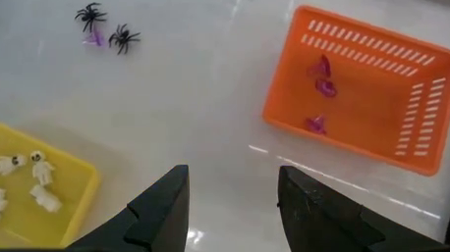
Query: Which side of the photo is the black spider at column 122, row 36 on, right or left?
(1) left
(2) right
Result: (1)
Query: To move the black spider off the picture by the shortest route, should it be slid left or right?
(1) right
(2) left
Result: (2)
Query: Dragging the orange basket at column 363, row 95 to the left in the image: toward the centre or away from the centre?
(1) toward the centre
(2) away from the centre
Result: (1)
